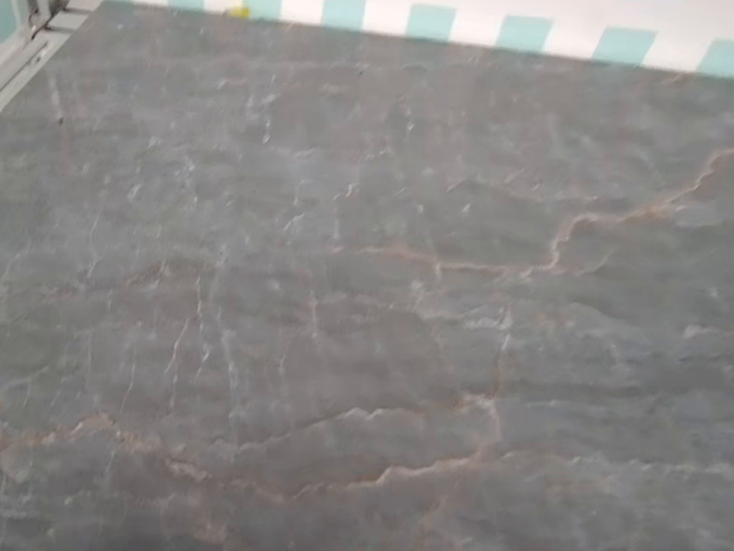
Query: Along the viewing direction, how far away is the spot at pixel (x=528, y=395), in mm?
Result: The range from the camera to the spot at pixel (x=528, y=395) is 228 mm.
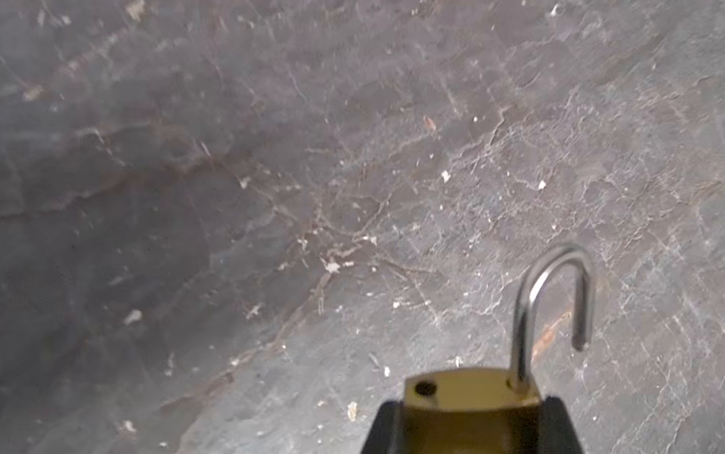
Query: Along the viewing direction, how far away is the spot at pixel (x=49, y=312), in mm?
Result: The range from the camera to the spot at pixel (x=49, y=312) is 203 mm.
